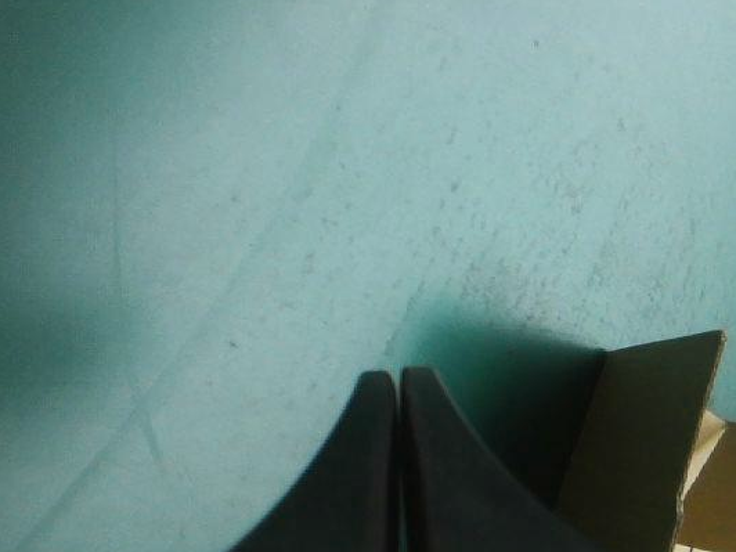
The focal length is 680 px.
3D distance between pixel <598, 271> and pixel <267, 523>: 29 cm
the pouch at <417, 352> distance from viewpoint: not in the image
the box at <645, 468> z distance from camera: 27 cm
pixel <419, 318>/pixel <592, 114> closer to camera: pixel <419, 318>
